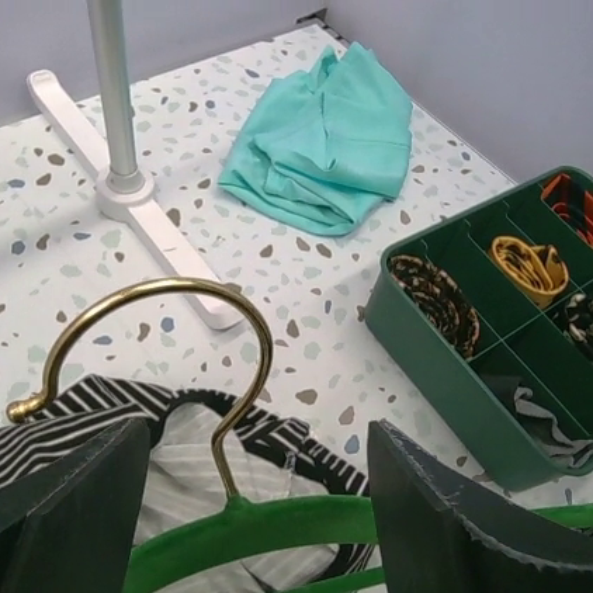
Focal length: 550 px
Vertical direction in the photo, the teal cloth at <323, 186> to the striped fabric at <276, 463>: down.
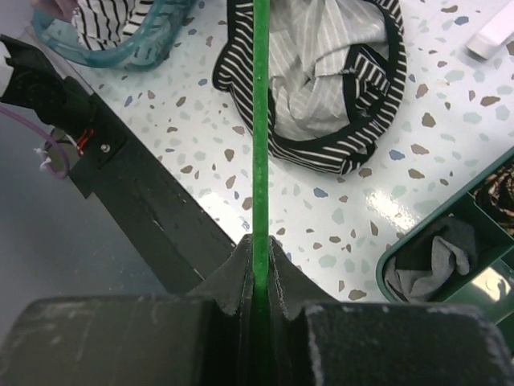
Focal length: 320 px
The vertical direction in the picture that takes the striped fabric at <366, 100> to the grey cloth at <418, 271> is down.
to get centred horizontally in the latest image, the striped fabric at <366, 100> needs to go left.
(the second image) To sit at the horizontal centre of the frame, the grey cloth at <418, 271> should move left.
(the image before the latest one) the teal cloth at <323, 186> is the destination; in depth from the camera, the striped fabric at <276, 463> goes farther
